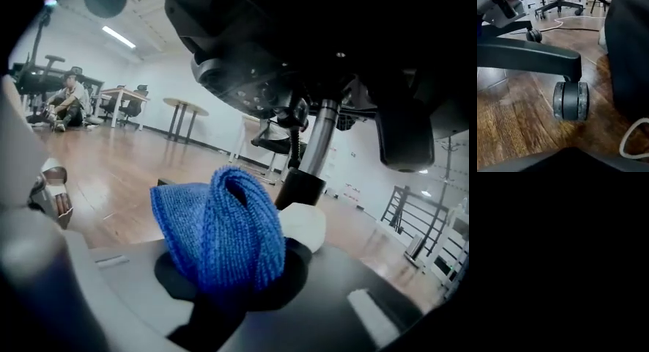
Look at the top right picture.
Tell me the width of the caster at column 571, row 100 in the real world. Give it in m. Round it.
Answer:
Roughly 0.05 metres.
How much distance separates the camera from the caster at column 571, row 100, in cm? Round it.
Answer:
13 centimetres.
